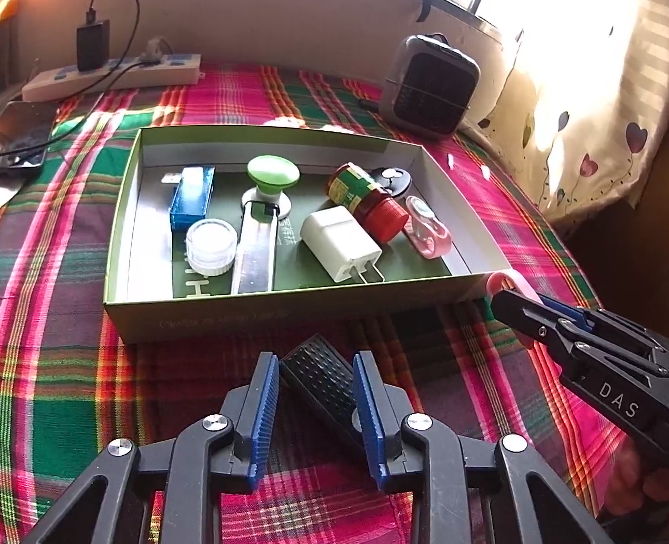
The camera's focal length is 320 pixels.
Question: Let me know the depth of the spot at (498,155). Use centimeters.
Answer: 48.5 centimeters

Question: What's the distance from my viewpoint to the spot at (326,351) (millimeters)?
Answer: 143 millimeters

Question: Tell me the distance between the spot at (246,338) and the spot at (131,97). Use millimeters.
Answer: 323 millimeters

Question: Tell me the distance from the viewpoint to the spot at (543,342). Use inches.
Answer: 5.5 inches

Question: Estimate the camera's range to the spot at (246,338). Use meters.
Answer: 0.150 meters

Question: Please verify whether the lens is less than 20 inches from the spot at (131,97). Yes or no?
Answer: yes

